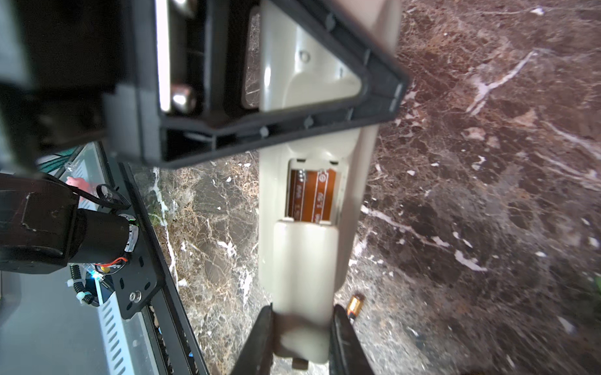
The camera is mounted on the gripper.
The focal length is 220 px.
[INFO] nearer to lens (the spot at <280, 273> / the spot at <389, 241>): the spot at <280, 273>
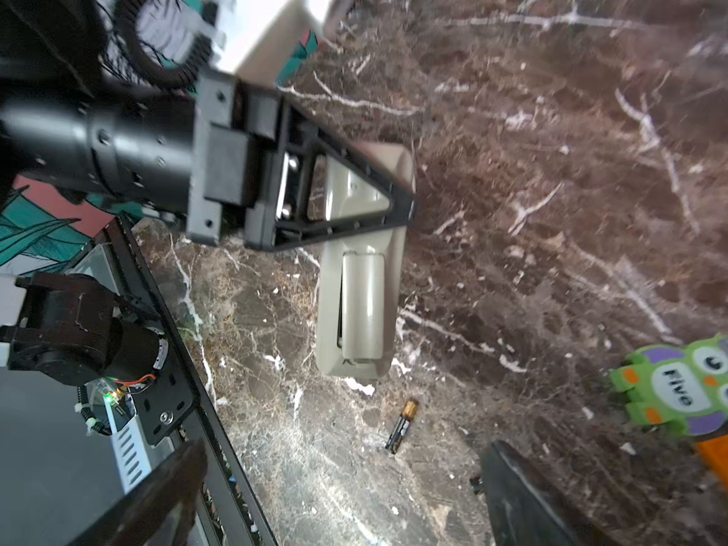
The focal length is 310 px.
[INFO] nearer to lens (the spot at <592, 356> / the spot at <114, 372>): the spot at <592, 356>
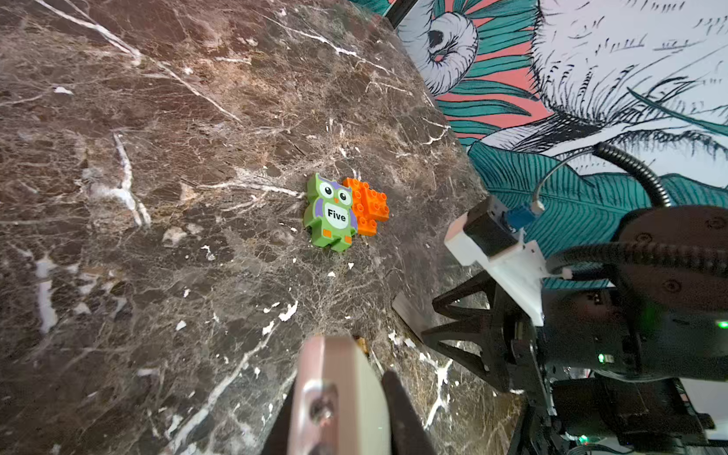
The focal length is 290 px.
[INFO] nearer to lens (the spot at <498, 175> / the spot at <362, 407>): the spot at <362, 407>
